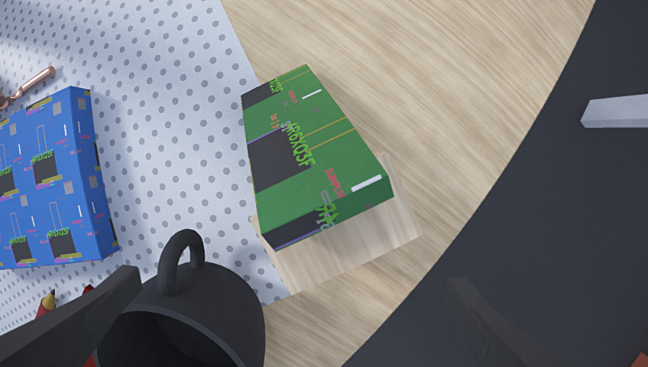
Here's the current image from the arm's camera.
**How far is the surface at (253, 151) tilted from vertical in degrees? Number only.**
34

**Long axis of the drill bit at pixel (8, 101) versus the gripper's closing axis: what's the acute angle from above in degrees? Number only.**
17

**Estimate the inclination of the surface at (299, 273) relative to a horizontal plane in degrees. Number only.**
0

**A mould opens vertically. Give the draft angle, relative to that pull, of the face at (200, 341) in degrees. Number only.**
90

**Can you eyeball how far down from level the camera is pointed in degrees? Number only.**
83

